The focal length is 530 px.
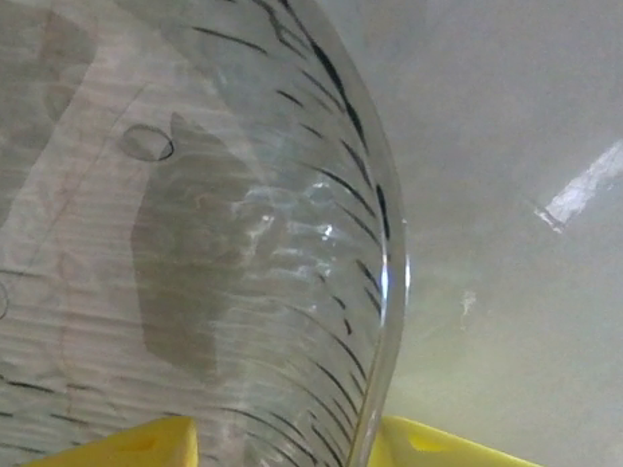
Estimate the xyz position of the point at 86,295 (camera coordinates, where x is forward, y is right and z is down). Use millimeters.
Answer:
(92, -41, 11)

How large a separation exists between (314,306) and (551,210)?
0.137 feet

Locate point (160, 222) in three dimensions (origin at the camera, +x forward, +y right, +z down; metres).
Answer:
(0.086, -0.025, -0.002)

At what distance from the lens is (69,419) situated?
104 mm

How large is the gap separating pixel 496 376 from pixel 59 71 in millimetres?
91

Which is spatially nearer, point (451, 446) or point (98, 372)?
point (451, 446)

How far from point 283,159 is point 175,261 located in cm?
2.6

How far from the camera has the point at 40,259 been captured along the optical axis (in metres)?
0.089

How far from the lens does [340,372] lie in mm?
98

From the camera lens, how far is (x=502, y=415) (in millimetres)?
105

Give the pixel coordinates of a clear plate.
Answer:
(120,201)

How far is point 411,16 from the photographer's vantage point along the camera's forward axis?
76mm

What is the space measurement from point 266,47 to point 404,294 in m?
0.047

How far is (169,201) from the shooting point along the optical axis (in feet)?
0.278

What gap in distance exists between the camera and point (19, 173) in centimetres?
8.2

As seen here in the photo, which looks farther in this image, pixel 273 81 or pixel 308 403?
pixel 308 403

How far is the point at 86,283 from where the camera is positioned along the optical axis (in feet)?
0.299
